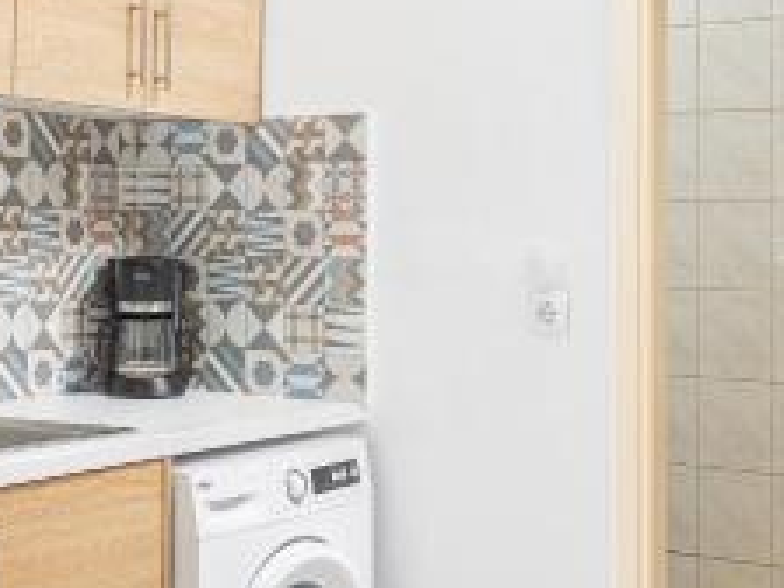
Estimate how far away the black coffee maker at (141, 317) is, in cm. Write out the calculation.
Edges: (147, 255), (147, 397)
Actual span ≈ 31.4 cm
Span in the image = 397 - 255 = 142 px
Focal length ≈ 1470 px
Distance = focal length * actual span / span in the image = 1470 * 31.4 / 142 = 325.1 cm
